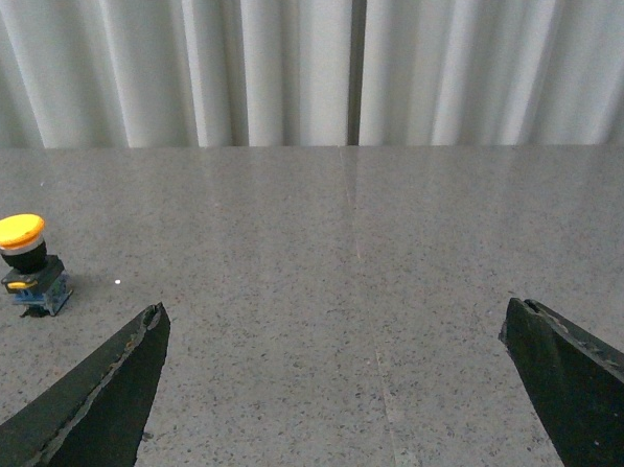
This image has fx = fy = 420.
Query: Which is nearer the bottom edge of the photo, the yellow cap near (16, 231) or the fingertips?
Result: the fingertips
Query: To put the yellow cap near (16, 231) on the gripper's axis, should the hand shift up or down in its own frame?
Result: down
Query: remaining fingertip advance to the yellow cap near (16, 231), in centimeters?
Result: 17.3
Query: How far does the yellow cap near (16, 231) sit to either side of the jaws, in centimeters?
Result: 20.3 to the left
